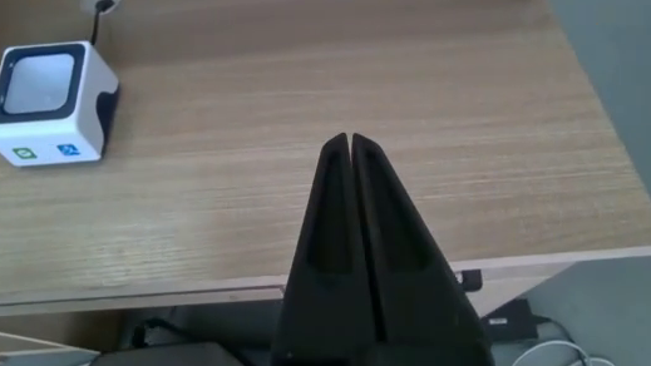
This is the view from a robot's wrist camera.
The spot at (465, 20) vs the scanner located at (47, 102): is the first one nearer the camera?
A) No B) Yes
A)
